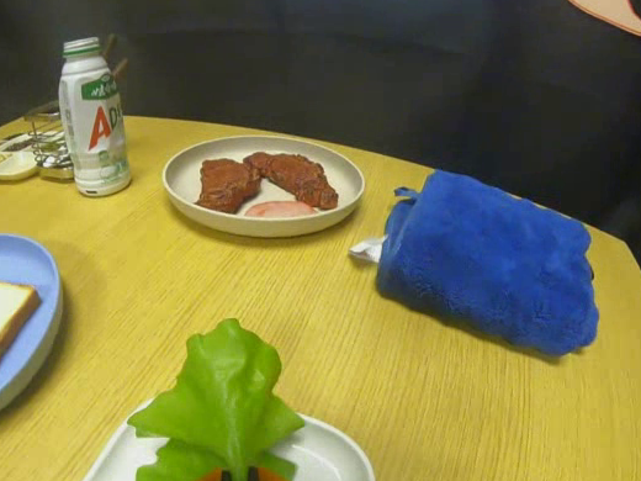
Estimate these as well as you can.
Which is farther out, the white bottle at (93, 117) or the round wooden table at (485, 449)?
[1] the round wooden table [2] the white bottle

[2]

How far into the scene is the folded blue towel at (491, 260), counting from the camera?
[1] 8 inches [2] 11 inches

[2]

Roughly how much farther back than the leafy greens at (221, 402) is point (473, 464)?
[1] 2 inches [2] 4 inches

[1]

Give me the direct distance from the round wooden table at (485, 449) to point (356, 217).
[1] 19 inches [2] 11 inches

[2]

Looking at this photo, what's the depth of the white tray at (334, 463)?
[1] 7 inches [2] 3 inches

[1]

